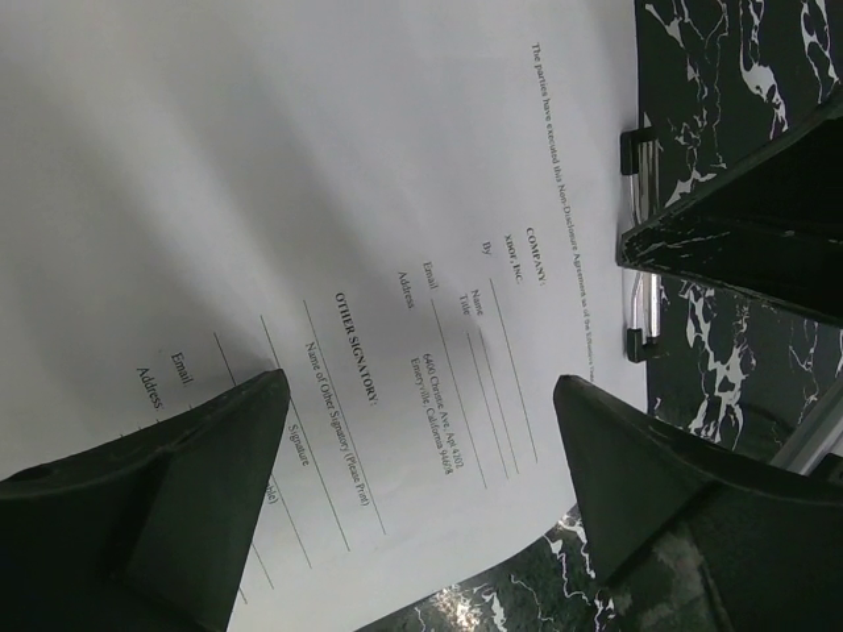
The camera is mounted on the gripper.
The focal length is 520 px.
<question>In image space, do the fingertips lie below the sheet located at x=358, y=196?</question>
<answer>yes</answer>
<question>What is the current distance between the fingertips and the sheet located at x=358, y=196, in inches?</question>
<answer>2.3</answer>
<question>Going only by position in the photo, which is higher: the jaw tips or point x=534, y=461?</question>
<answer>the jaw tips</answer>
